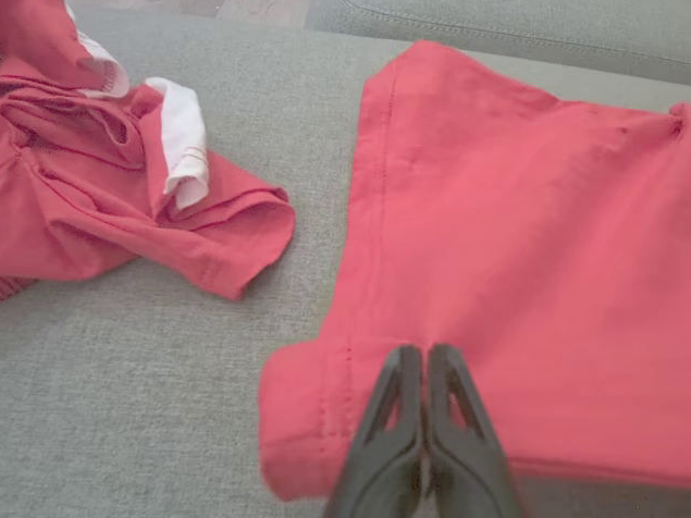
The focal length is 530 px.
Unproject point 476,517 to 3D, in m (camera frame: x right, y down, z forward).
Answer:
(0.017, 0.033, 0.064)

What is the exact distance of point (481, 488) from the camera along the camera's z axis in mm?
67

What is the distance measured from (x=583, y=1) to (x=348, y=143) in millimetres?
456

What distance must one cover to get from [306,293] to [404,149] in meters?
0.096

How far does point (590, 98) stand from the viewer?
0.383 metres

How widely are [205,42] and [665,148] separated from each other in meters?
0.317

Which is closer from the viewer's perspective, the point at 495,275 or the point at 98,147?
the point at 495,275

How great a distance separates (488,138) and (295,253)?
0.130m

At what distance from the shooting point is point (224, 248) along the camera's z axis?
0.225 metres

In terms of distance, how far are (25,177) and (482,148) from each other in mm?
208

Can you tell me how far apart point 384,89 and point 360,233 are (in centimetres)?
11.6

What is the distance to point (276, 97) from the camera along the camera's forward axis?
346 millimetres

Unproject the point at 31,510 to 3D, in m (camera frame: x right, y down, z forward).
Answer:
(-0.101, 0.082, 0.177)

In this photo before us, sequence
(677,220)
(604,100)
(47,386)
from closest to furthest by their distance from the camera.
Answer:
(47,386) → (677,220) → (604,100)

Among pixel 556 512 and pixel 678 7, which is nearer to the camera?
pixel 556 512

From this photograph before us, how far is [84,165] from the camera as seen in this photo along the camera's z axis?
0.243 m

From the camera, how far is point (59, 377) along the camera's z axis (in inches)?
8.14

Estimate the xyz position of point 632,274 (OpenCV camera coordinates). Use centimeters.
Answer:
(12.1, 0.6, 21.0)

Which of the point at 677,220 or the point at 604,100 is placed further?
the point at 604,100

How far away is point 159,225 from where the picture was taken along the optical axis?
23.9cm

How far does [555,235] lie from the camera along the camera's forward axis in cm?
22.3

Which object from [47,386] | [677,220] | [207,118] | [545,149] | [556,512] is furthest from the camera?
[207,118]

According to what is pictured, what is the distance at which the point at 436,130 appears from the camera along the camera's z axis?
0.956 ft
